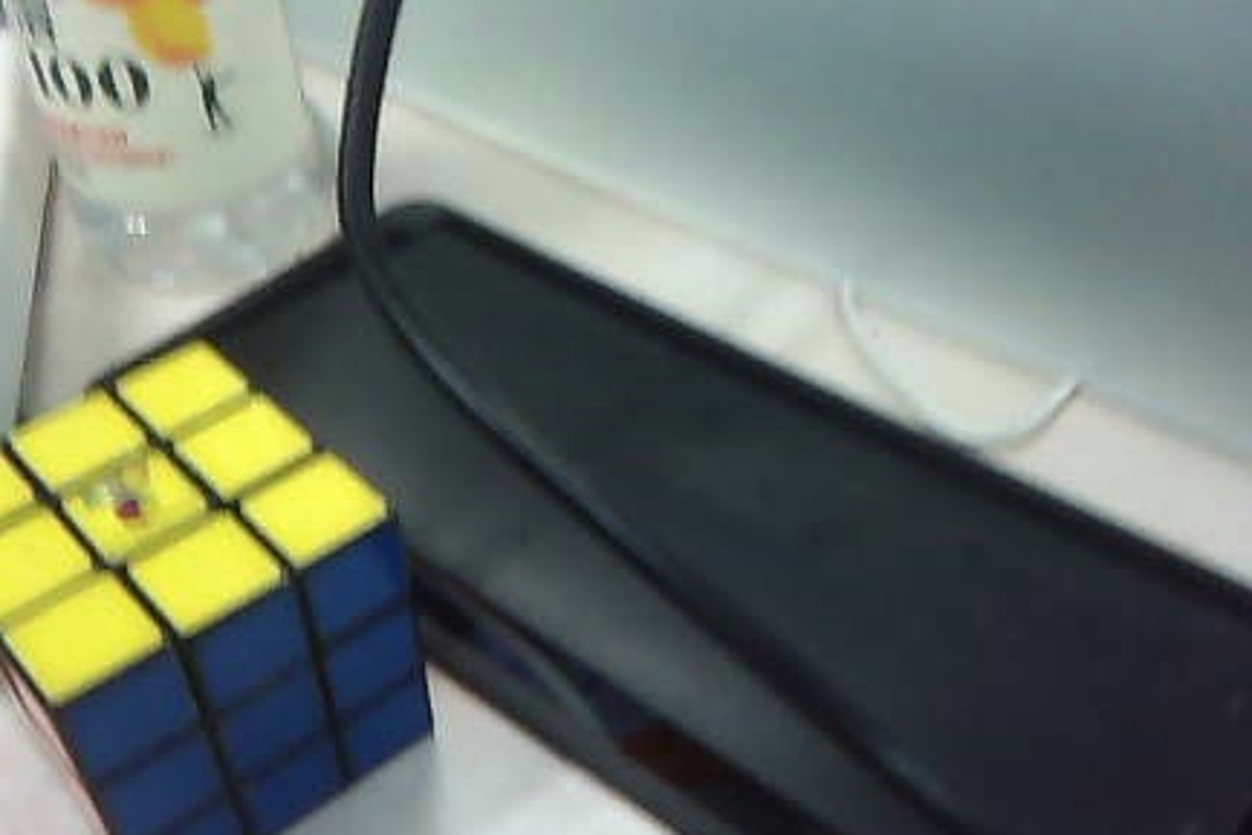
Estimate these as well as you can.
Prompt: How wide must the gripper open to fit around the puzzle cube near (177, 613)? I need it in cm. Number only.
Response: 5.7

Prompt: Which is further into the scene, the black tray near (868, 628) or the puzzle cube near (177, 613)?
Response: black tray

Prompt: Checking: how far is the bottle near (160, 50) from my camera right now? I need it in cm. Number only.
Response: 28.5

